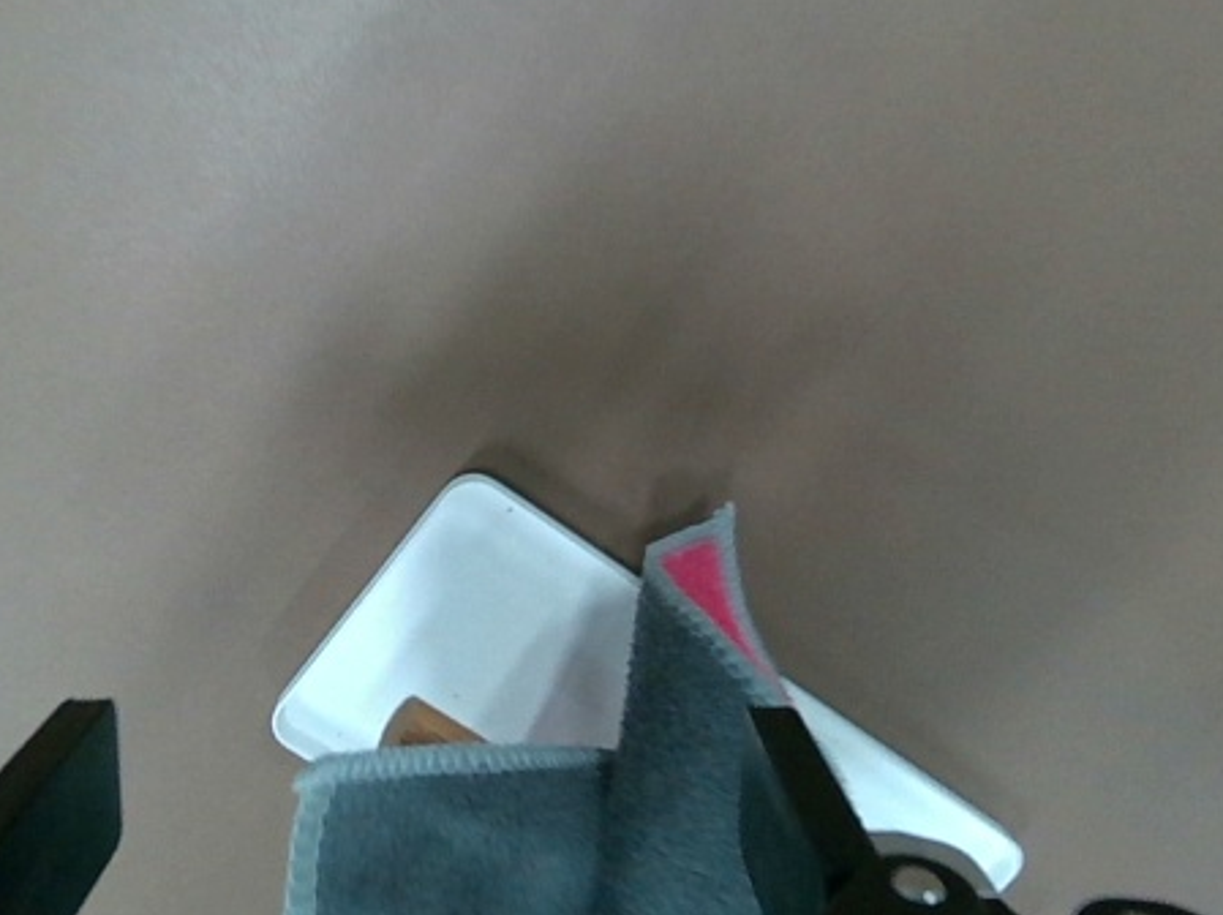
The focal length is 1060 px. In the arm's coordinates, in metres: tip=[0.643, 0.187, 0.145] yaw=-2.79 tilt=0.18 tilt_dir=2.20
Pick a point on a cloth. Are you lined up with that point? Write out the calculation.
Cloth: at (472, 853)
Going straight down, the gripper lands at: (440, 407)
Error right in the picture ≈ 0.005 m
Error up in the picture ≈ -0.055 m
Picture right, in the arm's axes = (cos(yaw), sin(yaw)) = (cos(-2.79), sin(-2.79)) = (-0.939, -0.344)
Picture up, in the arm's axes = (-sin(yaw), cos(yaw)) = (0.344, -0.939)
Move = error right × picture right + error up × picture up = 0.005 × (-0.939, -0.344) + (-0.055) × (0.344, -0.939) = (-0.024, 0.050) m
Goal = tip + move = (0.643, 0.187) + (-0.024, 0.050) = (0.619, 0.237) m
Length of the move = √((-0.024)² + 0.050²) = 0.055 m
Lined up (within 0.02 m)? 0.055 ≥ 0.02, so no
